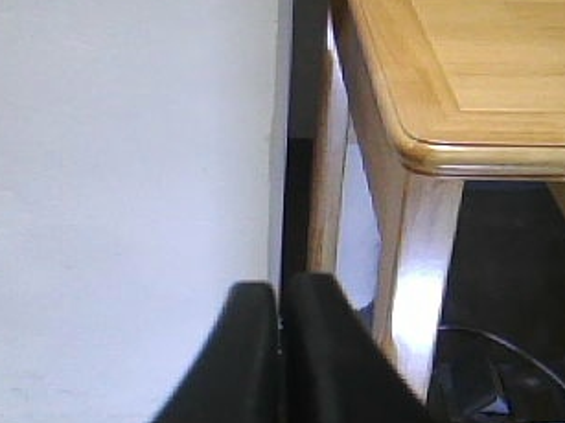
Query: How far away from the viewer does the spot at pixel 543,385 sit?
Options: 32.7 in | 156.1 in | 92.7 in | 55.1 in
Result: 55.1 in
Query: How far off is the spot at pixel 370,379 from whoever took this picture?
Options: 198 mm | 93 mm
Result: 93 mm
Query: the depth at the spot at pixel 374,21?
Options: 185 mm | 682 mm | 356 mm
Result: 682 mm
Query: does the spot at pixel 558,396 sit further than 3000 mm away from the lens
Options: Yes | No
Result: No
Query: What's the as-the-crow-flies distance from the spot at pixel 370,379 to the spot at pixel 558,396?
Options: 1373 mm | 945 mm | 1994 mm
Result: 1373 mm
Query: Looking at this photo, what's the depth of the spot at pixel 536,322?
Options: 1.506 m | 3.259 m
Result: 1.506 m
